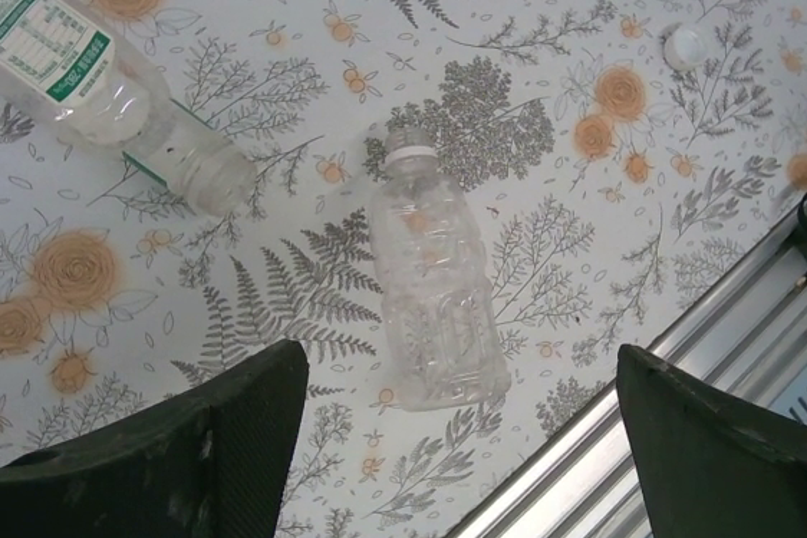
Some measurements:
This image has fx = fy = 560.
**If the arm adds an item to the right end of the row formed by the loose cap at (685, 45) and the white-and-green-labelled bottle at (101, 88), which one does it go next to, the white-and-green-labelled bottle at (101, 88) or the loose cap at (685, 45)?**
the loose cap

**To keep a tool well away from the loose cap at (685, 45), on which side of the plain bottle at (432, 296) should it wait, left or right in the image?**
left

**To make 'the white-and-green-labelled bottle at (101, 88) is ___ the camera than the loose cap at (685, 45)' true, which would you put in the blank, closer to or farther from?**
closer to

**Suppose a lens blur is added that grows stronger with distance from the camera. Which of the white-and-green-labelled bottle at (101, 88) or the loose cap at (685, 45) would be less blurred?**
the white-and-green-labelled bottle

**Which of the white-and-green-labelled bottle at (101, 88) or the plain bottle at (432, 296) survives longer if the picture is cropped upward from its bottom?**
the white-and-green-labelled bottle

